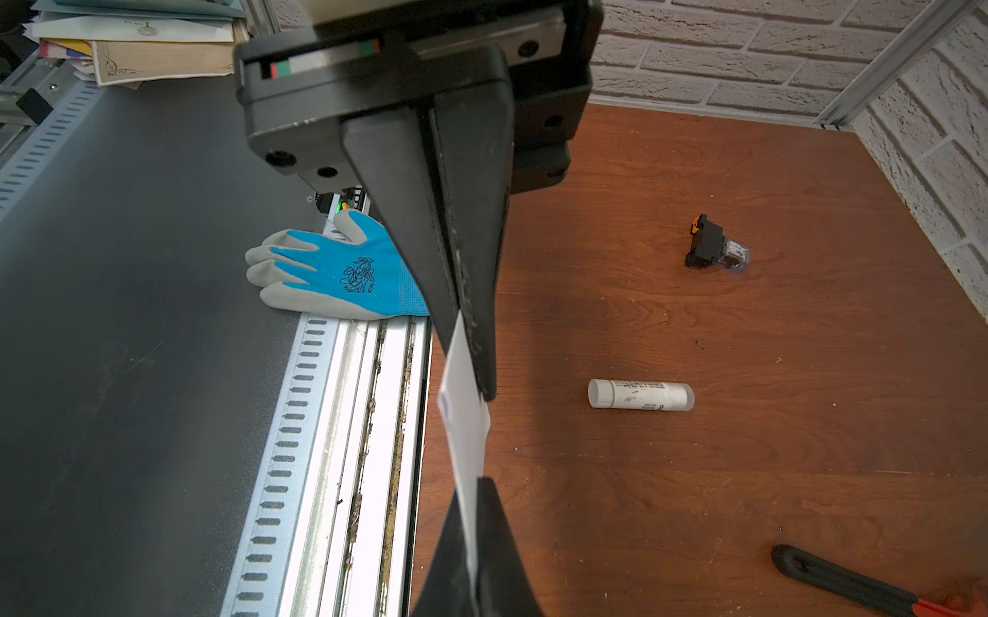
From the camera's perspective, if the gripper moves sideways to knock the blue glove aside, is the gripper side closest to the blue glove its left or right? Left.
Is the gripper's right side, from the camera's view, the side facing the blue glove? No.
